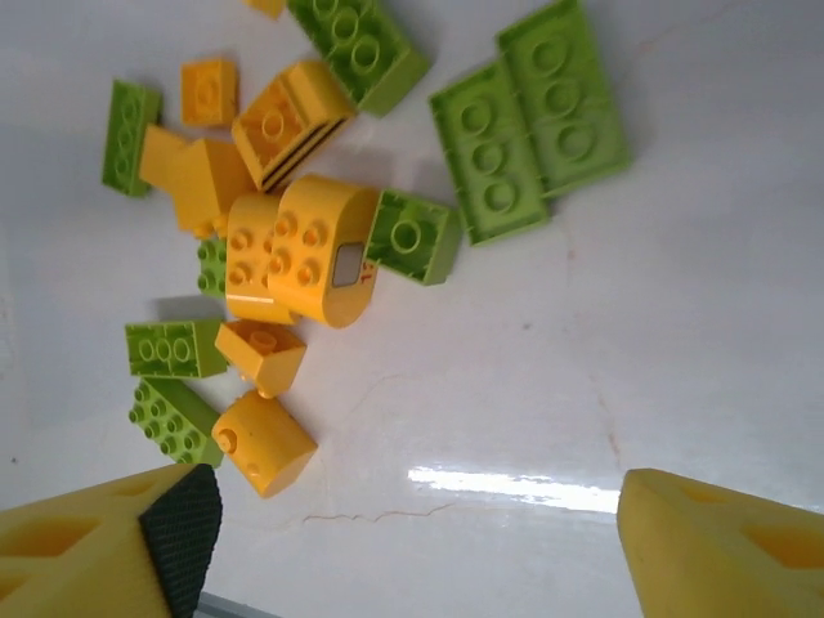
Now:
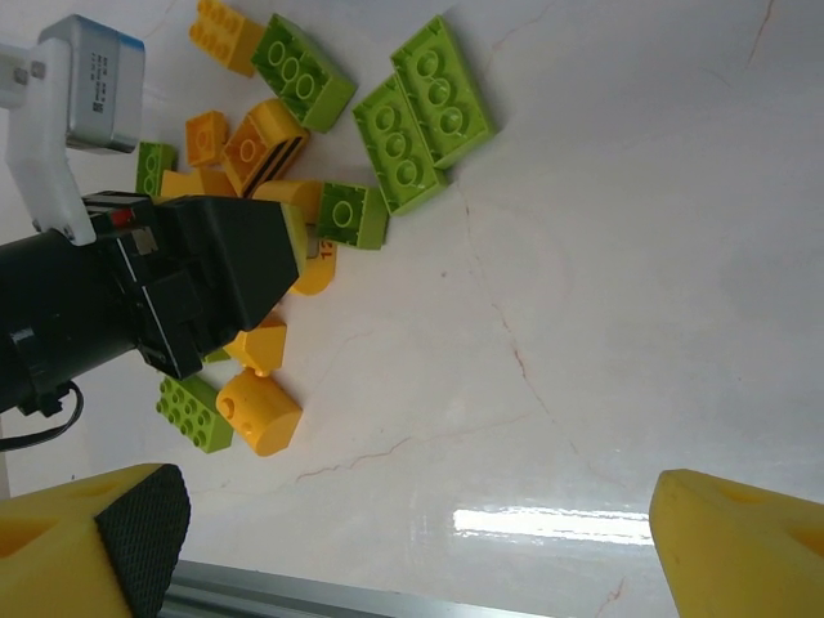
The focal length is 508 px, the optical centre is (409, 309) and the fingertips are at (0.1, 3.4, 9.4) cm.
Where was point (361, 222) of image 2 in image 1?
[432, 253]
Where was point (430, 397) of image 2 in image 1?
[489, 464]
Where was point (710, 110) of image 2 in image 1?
out of view
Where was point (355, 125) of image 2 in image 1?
[431, 118]
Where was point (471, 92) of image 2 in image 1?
[606, 104]
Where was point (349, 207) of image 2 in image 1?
[416, 230]
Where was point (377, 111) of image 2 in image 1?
[466, 105]
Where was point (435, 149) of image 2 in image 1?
[545, 173]
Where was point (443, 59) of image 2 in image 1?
[571, 53]
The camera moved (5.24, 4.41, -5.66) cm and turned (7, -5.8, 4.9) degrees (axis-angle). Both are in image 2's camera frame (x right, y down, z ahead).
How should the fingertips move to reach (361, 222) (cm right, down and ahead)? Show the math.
In image 1: (432, 253)
Lens distortion: small
Without the rotation = (432, 253) rotated by (-7, 5.8, -4.9) degrees = (481, 311)
Shift in x = 481 - 361 = 120 px
Pixels from centre = 481 - 409 = 72 px
Depth = (focal length · move right - pixels from centre · move ahead) / shift = (508 · 5.24 - 72 · (-5.66)) / 120 = (2661.92 - (-407.52)) / 120 = 3069.44 / 120 = 25.6 cm
Right of the camera = (x - centre x) · depth / focal length = (361 - 409) · 25.6 / 508 = -2.4 cm
Down from the camera = (y - centre y) · depth / focal length = (222 - 309) · 25.6 / 508 = -4.4 cm
Offset = (right, down, depth) - fingertips = (-2.4, -4.4, 25.6) - (0.1, 3.4, 9.4) = (-2.5, -7.8, 16.2) cm
Between the fingers? no
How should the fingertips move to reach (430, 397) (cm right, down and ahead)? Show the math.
In image 1: (489, 464)
Lens distortion: small
Without the rotation = (489, 464) rotated by (-7, 5.8, -4.9) degrees = (565, 529)
Shift in x = 565 - 430 = 135 px
Pixels from centre = 565 - 409 = 156 px
Depth = (focal length · move right - pixels from centre · move ahead) / shift = (508 · 5.24 - 156 · (-5.66)) / 135 = (2661.92 - (-882.96)) / 135 = 3544.88 / 135 = 26.3 cm
Right of the camera = (x - centre x) · depth / focal length = (430 - 409) · 26.3 / 508 = 1.1 cm
Down from the camera = (y - centre y) · depth / focal length = (397 - 309) · 26.3 / 508 = 4.6 cm
Offset = (right, down, depth) - fingertips = (1.1, 4.6, 26.3) - (0.1, 3.4, 9.4) = (1.0, 1.2, 16.9) cm
Between the fingers? no
